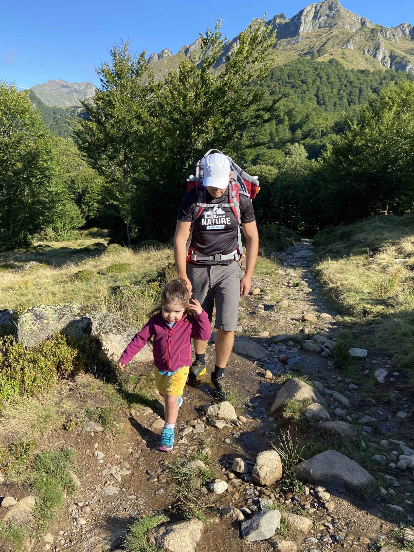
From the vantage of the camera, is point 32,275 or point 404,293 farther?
point 32,275

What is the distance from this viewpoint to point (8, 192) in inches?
1046

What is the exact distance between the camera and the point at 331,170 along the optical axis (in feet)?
79.8

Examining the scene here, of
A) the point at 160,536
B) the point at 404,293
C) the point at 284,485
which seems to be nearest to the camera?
the point at 160,536

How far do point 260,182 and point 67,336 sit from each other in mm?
29504

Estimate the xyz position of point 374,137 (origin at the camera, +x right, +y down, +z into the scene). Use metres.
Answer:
(10.52, -8.68, 20.86)

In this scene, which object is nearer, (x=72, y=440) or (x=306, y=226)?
(x=72, y=440)

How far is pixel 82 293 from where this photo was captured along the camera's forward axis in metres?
9.31

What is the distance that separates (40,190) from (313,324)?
27389 mm

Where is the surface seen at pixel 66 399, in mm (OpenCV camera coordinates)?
(-1380, 1216, 3172)

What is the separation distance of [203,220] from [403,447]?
9.33 ft

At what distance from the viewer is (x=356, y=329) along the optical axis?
627cm

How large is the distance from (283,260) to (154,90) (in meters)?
12.3

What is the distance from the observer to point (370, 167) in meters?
20.6

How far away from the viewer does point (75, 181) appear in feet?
157

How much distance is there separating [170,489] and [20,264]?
21679mm

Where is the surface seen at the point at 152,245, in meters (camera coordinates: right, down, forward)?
(-3.08, -1.71, 18.45)

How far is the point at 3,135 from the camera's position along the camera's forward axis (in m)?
26.5

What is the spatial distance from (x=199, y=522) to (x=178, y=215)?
2611 millimetres

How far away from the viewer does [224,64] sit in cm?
1737

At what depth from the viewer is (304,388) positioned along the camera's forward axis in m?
3.50

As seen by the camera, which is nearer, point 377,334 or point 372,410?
point 372,410

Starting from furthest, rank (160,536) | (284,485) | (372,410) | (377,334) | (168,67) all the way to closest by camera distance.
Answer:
(168,67) → (377,334) → (372,410) → (284,485) → (160,536)
